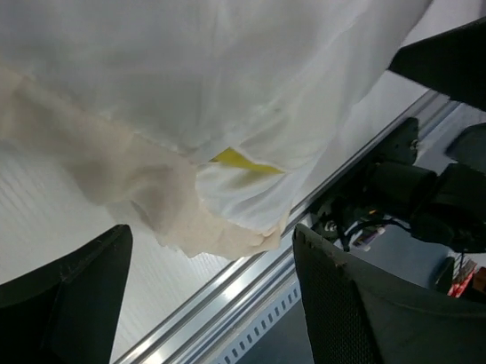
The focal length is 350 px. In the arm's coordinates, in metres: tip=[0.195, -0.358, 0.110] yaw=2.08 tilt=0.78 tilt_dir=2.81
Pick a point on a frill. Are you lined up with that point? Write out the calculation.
Frill: pixel (185, 215)
Going straight down, the gripper lands at: (130, 181)
Gap right in the picture ≈ 0.034 m
Gap up in the picture ≈ -0.030 m
Picture right, in the arm's axes = (cos(yaw), sin(yaw)) = (cos(2.08), sin(2.08)) = (-0.487, 0.873)
Picture up, in the arm's axes = (-sin(yaw), cos(yaw)) = (-0.873, -0.487)
Move = gap right × picture right + gap up × picture up = 0.034 × (-0.487, 0.873) + (-0.030) × (-0.873, -0.487) = (0.010, 0.044) m
New position = tip + move = (0.195, -0.358) + (0.010, 0.044) = (0.205, -0.314) m
Length of the move = √(0.010² + 0.044²) = 0.045 m
Lined up (within 0.02 m)? 0.045 ≥ 0.02, so no
